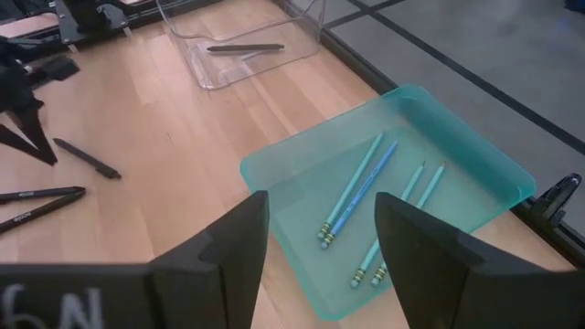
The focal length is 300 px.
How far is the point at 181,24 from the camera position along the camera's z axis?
24.41 inches

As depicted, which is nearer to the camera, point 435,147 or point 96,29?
point 435,147

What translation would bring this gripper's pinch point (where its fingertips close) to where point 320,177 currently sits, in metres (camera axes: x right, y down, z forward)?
(0.025, -0.001, 0.271)

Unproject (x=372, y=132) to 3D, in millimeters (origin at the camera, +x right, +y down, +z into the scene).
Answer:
(110, -43, 408)

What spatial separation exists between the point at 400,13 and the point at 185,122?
7.388 feet

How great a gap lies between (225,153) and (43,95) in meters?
0.369

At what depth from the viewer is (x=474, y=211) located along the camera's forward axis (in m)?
0.340

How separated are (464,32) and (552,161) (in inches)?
42.57

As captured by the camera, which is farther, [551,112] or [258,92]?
[551,112]

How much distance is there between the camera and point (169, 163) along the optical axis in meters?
0.409

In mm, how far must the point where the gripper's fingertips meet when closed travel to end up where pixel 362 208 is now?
255

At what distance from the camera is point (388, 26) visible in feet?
6.847

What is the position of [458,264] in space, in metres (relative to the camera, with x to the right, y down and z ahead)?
(0.036, 0.021, 0.063)

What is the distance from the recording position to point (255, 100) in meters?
0.471

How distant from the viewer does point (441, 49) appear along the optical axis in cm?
190.0

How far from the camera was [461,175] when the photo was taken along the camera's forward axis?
367 mm

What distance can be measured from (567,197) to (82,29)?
0.818 metres

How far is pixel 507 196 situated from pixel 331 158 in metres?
0.204

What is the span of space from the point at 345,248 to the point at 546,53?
2.268 meters

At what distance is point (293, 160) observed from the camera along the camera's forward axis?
1.223 ft

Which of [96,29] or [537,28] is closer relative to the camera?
[96,29]

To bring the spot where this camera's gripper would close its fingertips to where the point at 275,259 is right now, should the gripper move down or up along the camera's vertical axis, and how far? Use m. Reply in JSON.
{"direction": "down", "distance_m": 0.085}

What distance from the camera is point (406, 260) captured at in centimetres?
8.4

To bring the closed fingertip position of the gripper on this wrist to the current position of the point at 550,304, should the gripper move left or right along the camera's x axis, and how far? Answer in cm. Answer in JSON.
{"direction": "right", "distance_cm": 2.8}

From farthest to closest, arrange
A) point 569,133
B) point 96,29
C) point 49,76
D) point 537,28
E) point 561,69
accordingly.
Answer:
point 537,28
point 561,69
point 569,133
point 96,29
point 49,76

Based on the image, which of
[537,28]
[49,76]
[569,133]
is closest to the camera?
[49,76]

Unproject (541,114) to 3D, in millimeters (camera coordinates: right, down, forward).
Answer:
(1307, -259, 1536)
